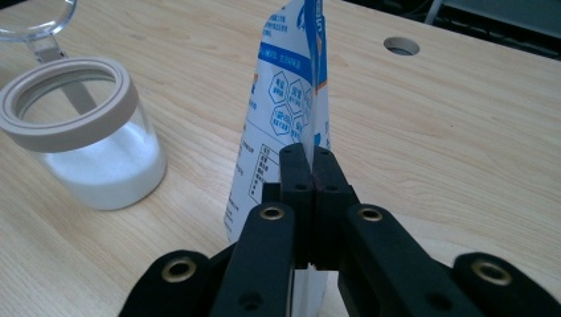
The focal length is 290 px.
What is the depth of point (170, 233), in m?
0.223
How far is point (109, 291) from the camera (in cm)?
19.5
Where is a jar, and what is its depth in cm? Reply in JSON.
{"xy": [91, 143], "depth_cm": 17.8}
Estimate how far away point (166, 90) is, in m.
0.329
